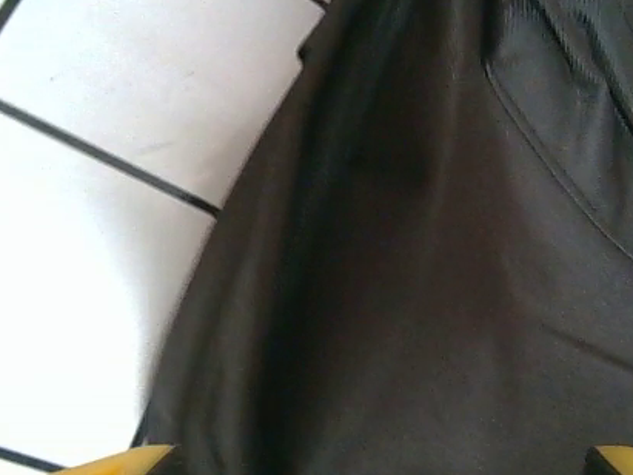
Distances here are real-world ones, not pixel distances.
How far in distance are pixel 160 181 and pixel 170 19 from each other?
6.2 centimetres

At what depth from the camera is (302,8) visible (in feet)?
0.830

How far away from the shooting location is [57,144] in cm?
21.6

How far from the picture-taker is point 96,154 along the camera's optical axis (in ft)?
0.719

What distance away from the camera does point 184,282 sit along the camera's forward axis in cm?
22.3

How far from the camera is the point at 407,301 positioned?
215 mm

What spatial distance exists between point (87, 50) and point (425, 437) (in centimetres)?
18.0

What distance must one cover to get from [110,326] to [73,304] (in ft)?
0.045

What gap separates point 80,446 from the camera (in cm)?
20.5

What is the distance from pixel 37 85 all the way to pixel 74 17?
2.8 cm

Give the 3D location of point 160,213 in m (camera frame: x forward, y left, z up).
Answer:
(0.224, 0.055, 0.008)

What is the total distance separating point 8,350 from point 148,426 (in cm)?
5.0

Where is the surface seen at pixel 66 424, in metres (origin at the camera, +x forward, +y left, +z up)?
(0.205, 0.081, -0.061)

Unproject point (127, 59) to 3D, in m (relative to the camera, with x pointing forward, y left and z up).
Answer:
(0.227, 0.067, 0.064)

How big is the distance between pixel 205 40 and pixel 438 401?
15.9 centimetres

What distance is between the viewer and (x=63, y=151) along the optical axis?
0.216 metres

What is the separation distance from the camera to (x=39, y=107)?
215mm

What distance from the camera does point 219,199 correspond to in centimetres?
23.1
